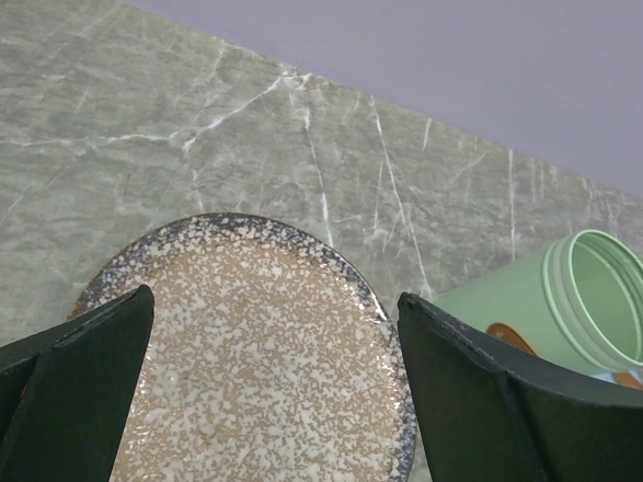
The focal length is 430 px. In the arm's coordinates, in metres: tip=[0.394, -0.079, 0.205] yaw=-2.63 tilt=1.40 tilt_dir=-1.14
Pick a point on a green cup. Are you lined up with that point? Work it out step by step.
Green cup: at (566, 303)
Going straight down, the gripper lands at: (172, 389)
Gap right in the image ≈ 0.234 m
Gap up in the image ≈ 0.052 m
Image right, in the arm's axes = (cos(yaw), sin(yaw)) = (cos(-2.63), sin(-2.63)) = (-0.872, -0.490)
Image up, in the arm's axes = (-sin(yaw), cos(yaw)) = (0.490, -0.872)
Move = gap right × image right + gap up × image up = 0.234 × (-0.872, -0.490) + 0.052 × (0.490, -0.872) = (-0.179, -0.160) m
Target = tip + move = (0.394, -0.079) + (-0.179, -0.160) = (0.215, -0.239) m
Length of the move = √((-0.179)² + (-0.160)²) = 0.240 m
Lined up (within 0.02 m)? 0.240 ≥ 0.02, so no
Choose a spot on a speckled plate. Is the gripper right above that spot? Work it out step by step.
Speckled plate: at (272, 402)
Going straight down, the gripper lands at: (172, 389)
Gap right in the image ≈ 0.075 m
Gap up in the image ≈ -0.003 m
Image right, in the arm's axes = (cos(yaw), sin(yaw)) = (cos(-2.63), sin(-2.63)) = (-0.872, -0.490)
Image up, in the arm's axes = (-sin(yaw), cos(yaw)) = (0.490, -0.872)
Move = gap right × image right + gap up × image up = 0.075 × (-0.872, -0.490) + (-0.003) × (0.490, -0.872) = (-0.067, -0.034) m
Target = tip + move = (0.394, -0.079) + (-0.067, -0.034) = (0.327, -0.113) m
Length of the move = √((-0.067)² + (-0.034)²) = 0.075 m
Lined up (within 0.02 m)? 0.075 ≥ 0.02, so no
